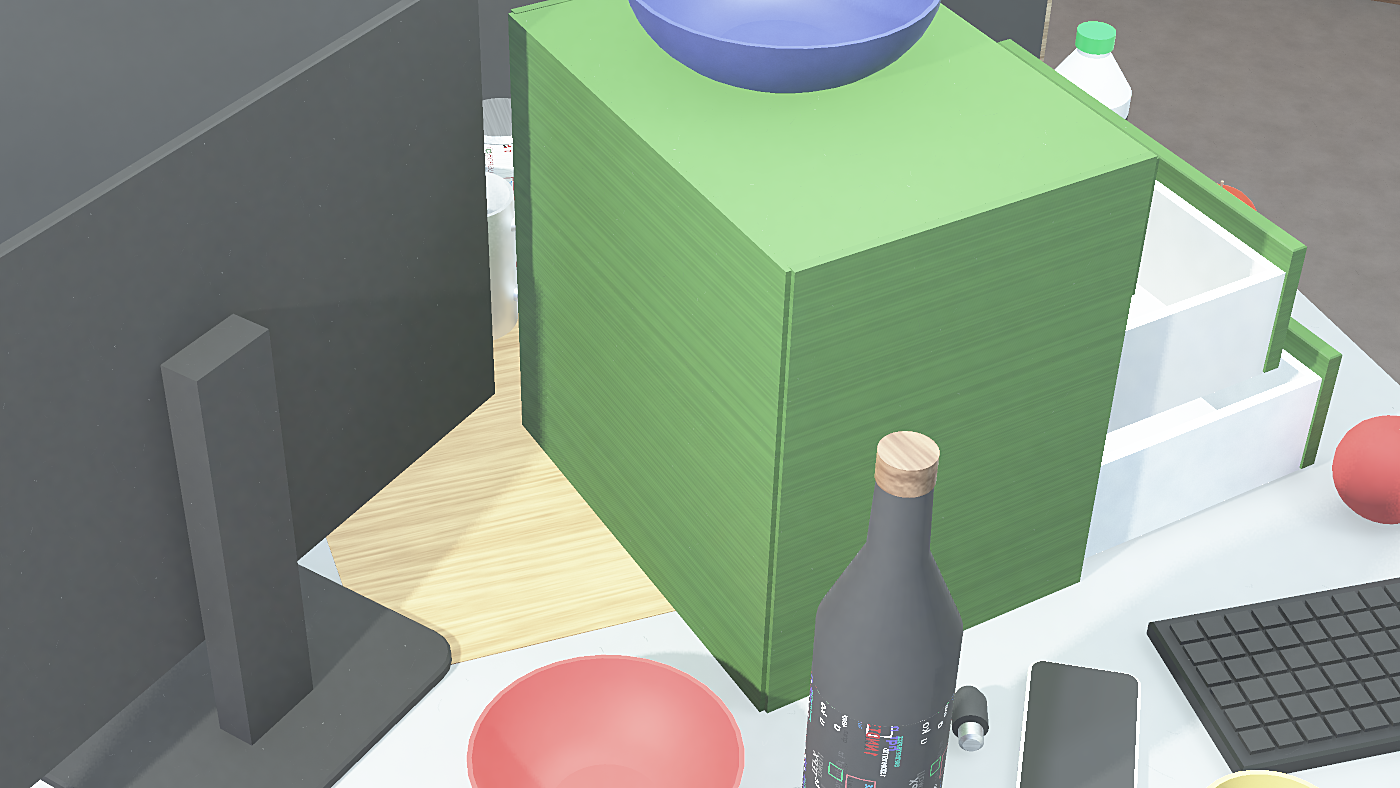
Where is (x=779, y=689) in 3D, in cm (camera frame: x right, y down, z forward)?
(4.8, 17.9, 128.5)

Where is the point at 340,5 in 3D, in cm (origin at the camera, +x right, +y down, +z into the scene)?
(-28.8, -31.2, 170.0)

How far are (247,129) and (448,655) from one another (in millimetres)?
379

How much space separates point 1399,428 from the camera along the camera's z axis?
141.9cm

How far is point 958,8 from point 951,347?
0.815 m

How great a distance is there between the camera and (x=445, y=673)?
4.289 ft

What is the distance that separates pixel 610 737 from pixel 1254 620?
418 mm

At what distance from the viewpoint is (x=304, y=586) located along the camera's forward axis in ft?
4.451

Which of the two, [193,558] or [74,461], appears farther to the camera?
[193,558]

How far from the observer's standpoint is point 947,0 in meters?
1.923

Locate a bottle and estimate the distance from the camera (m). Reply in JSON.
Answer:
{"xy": [886, 642], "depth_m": 1.057}

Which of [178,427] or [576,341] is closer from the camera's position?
[178,427]

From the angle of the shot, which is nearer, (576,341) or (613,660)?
(613,660)

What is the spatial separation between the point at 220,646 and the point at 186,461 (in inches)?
5.32

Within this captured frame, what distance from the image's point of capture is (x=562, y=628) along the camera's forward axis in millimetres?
1346

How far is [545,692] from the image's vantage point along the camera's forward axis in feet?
4.111

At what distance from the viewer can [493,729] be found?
122.6cm

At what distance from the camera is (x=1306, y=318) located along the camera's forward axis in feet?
5.374
